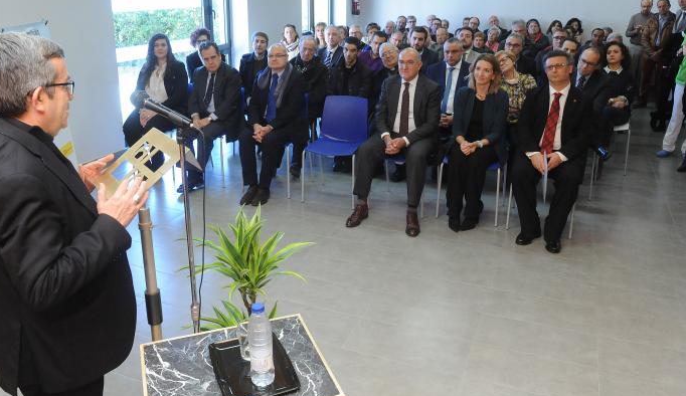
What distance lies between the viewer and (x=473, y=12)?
13.3m

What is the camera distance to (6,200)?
4.49ft

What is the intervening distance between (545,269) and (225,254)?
102 inches

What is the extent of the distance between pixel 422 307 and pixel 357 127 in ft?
7.34

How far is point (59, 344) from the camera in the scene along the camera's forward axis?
1.57 metres

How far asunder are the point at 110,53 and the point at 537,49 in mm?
6883

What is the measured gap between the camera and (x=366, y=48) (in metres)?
7.37

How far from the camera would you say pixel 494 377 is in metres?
2.89

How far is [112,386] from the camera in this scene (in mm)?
2813

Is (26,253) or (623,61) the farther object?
(623,61)

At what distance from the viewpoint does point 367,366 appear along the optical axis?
2.98 metres

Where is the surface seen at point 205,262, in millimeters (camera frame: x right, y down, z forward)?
(-879, 416, 3962)

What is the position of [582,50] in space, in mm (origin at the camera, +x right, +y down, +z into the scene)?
(2207, -1355, 5629)

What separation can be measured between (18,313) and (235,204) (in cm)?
373

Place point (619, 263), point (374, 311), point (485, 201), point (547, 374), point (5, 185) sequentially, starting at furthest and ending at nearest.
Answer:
1. point (485, 201)
2. point (619, 263)
3. point (374, 311)
4. point (547, 374)
5. point (5, 185)

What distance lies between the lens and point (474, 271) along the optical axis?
4018 mm

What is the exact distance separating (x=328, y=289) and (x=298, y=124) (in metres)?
2.31

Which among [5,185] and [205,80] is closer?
[5,185]

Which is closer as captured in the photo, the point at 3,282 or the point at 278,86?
the point at 3,282

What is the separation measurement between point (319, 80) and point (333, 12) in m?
7.00

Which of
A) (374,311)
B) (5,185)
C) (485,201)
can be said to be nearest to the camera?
(5,185)

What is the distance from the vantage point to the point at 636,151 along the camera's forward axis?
7.11m

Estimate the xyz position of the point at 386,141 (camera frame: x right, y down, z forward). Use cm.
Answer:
(36, -46, 499)
